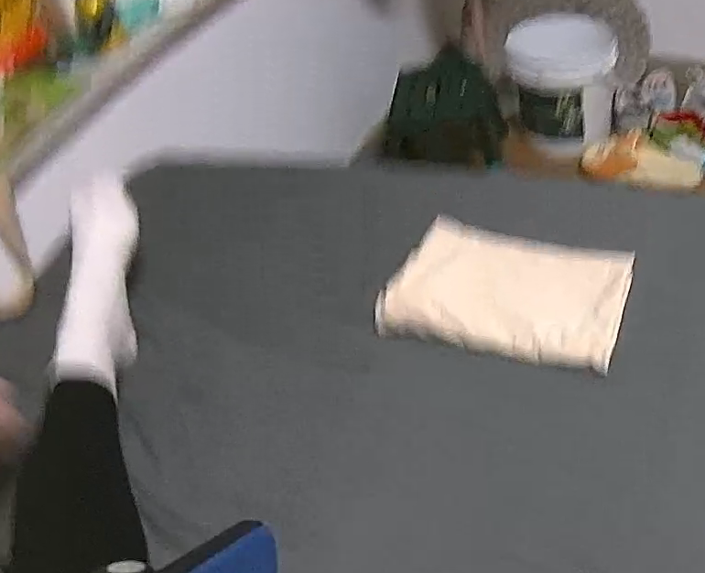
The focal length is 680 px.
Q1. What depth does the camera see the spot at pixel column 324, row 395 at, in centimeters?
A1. 61 centimeters

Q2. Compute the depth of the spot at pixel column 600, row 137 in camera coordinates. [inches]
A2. 59 inches

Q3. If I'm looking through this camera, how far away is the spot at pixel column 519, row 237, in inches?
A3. 27 inches

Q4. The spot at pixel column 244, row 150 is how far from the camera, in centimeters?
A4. 129 centimeters

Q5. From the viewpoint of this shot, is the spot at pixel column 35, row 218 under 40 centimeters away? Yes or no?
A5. no

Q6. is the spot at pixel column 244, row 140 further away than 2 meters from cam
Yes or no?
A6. no

